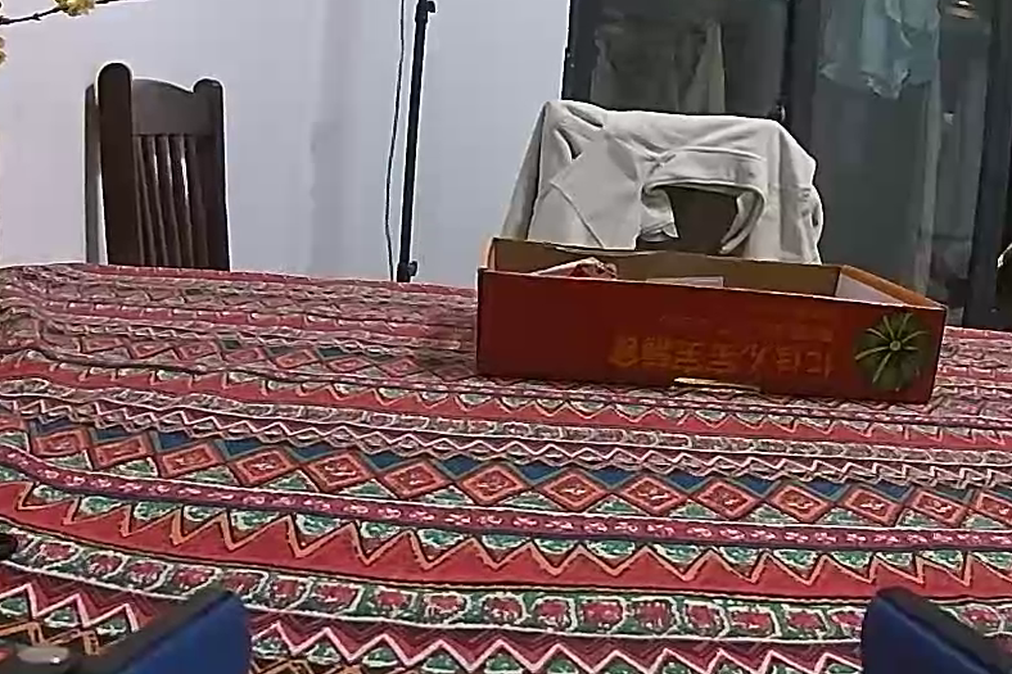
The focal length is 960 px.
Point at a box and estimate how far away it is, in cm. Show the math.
Position in the image: (820, 331)
Opposite edges: (479, 305), (942, 340)
Apparent size = √((942 − 479)² + (340 − 305)²) = 464 px
Physical size ≈ 32.4 cm
Depth = focal length × physical size ÷ apparent size = 960 × 32.4 ÷ 464 = 67.0 cm
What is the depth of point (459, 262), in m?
2.232
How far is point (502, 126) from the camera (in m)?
2.201
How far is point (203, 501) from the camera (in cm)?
38.0
